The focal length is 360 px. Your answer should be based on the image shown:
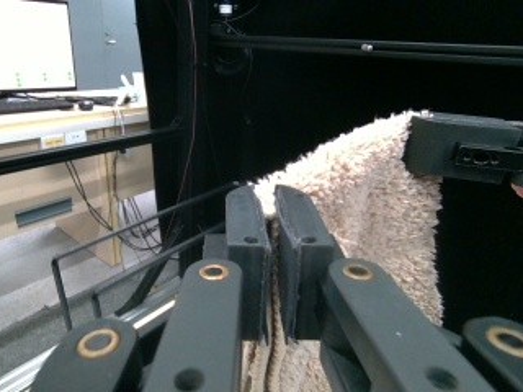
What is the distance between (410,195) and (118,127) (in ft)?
4.752

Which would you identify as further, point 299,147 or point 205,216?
point 205,216

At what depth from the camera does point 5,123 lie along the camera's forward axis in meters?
1.112

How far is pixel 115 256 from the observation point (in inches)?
63.37

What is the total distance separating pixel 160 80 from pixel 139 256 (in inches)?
34.84

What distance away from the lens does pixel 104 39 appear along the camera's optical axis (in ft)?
14.152

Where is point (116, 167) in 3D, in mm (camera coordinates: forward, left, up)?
(1489, 629, 125)

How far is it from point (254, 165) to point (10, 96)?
1.059m

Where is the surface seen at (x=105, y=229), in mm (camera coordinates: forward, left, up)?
(1543, 705, -151)

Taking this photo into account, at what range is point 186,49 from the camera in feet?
3.926

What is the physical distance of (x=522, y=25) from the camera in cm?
84.6

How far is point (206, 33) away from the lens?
1.204 m

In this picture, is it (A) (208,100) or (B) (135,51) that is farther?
(B) (135,51)

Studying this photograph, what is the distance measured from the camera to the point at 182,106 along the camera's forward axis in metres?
1.278

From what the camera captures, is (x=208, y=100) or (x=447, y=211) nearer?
(x=447, y=211)

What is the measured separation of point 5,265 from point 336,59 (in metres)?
1.672

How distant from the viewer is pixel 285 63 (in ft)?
4.031
